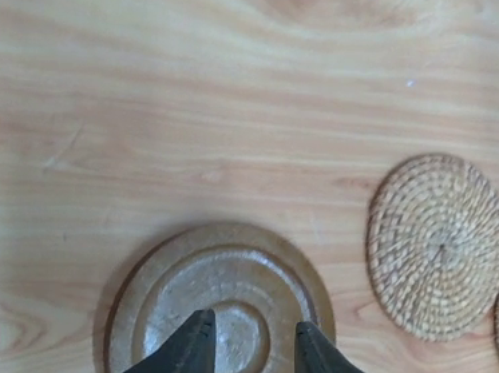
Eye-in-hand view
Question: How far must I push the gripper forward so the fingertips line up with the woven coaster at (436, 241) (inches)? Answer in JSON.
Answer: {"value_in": 4.8}

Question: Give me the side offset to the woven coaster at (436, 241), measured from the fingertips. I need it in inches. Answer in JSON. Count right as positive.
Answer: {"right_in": 4.0}

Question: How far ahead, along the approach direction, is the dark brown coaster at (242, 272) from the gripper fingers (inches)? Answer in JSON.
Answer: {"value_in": 2.6}

